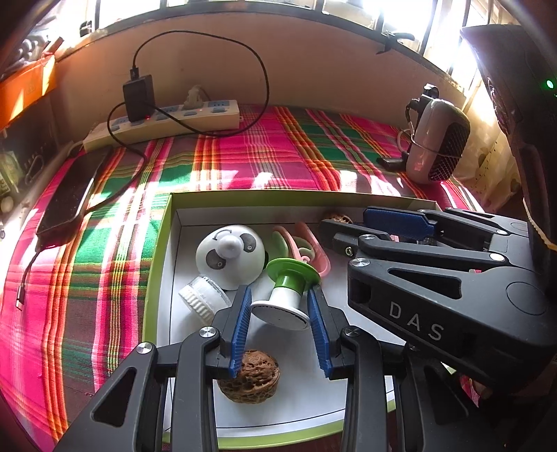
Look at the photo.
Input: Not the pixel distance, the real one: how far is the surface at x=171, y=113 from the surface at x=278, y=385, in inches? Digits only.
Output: 14
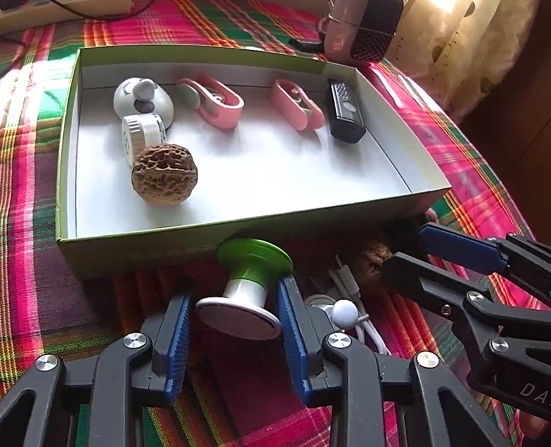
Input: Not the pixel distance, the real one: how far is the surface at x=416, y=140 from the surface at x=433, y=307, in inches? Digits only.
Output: 6
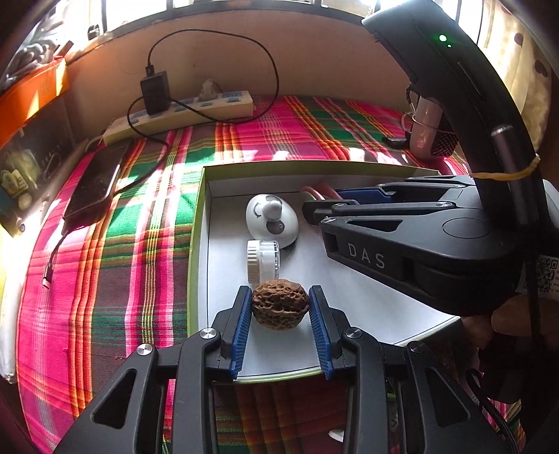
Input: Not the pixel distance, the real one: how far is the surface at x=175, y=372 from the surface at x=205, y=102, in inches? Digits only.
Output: 14
